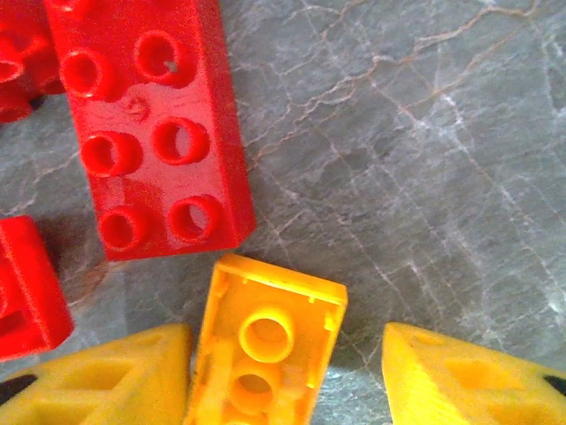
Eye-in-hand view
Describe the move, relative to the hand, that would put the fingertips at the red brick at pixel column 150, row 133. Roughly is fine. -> 3 cm left, 6 cm up, 0 cm forward
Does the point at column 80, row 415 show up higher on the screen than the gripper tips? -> no
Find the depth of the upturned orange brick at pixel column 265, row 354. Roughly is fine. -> 8 cm
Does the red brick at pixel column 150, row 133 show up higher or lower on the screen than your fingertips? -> higher
